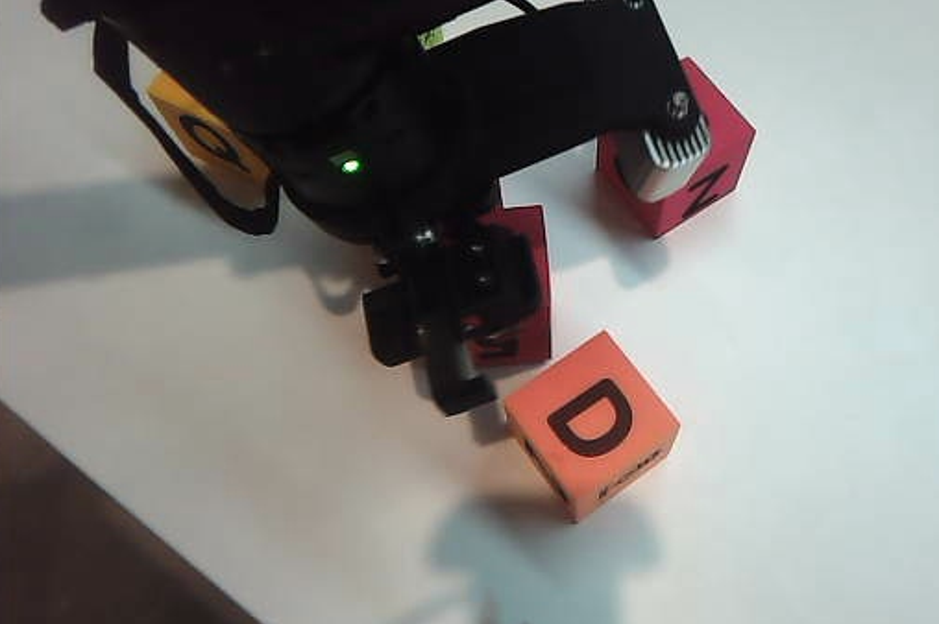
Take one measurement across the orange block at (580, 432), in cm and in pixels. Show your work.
True size ≈ 5.4 cm
Endpoints: (536, 463), (648, 385)
Size in pixels = √((648 − 536)² + (463 − 385)²) = 136 px
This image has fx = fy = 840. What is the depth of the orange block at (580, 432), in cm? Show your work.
Depth = focal length × true size ÷ size in pixels = 840 × 5.4 ÷ 136 = 33.4 cm
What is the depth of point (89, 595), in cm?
106.2
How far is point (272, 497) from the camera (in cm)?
36.4
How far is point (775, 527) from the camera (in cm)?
36.4
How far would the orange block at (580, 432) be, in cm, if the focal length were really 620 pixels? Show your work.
Depth = focal length × true size ÷ size in pixels = 620 × 5.4 ÷ 136 = 24.6 cm
